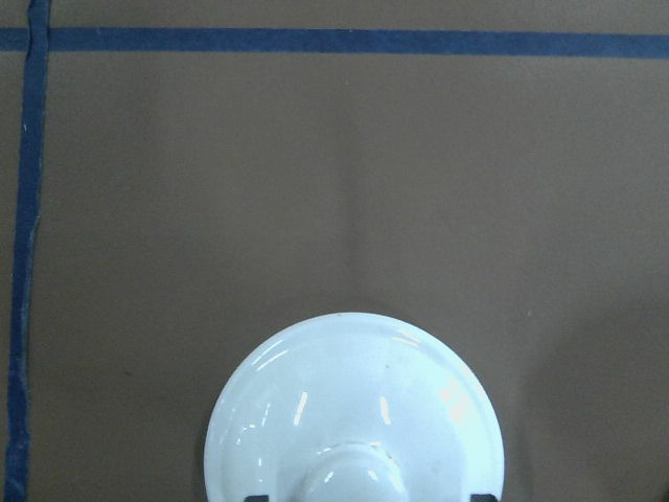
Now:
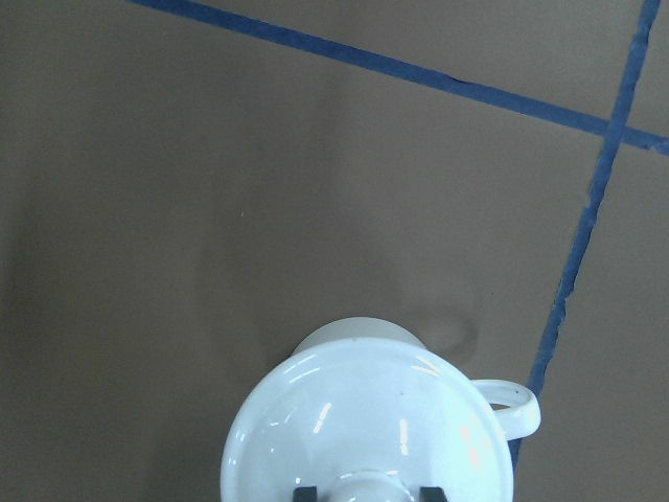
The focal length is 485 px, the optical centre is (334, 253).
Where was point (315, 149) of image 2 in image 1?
[615, 188]
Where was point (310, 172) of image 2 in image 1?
[619, 223]
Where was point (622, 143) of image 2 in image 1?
out of view
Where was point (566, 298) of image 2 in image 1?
out of view
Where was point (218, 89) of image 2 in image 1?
[451, 139]
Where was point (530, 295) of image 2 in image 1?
out of view
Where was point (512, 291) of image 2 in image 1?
out of view
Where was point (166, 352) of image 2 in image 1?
out of view
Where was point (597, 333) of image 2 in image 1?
out of view
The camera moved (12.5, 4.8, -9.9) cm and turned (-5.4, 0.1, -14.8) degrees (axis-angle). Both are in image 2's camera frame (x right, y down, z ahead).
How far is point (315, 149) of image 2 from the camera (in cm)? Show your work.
In image 1: (615, 188)
Lens distortion: small
With the camera's turn undone = (615, 188) rotated by (5.4, -0.1, 14.8) degrees = (630, 217)
Parallax in x = 630 - 315 = 315 px
Pixels from centre = 630 - 334 = 296 px
Depth = (focal length * move right - pixels from centre * move ahead) / parallax = (485 * 12.5 - 296 * (-9.9)) / 315 = (6062.5 - (-2930.4)) / 315 = 8992.9 / 315 = 28.5 cm
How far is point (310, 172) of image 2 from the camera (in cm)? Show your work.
In image 1: (619, 223)
Lens distortion: small
With the camera's turn undone = (619, 223) rotated by (5.4, -0.1, 14.8) degrees = (623, 252)
Parallax in x = 623 - 310 = 313 px
Pixels from centre = 623 - 334 = 289 px
Depth = (focal length * move right - pixels from centre * move ahead) / parallax = (485 * 12.5 - 289 * (-9.9)) / 313 = (6062.5 - (-2861.1)) / 313 = 8923.6 / 313 = 28.5 cm
